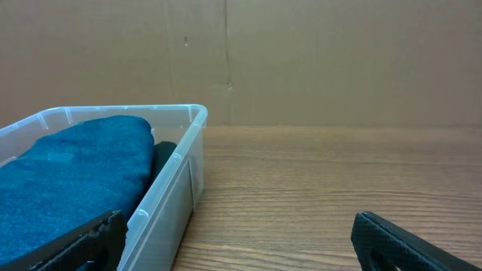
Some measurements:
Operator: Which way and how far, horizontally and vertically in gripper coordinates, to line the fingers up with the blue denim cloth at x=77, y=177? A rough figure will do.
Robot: 17 centimetres left / 7 centimetres down
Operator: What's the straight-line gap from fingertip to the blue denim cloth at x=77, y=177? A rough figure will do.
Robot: 23 centimetres
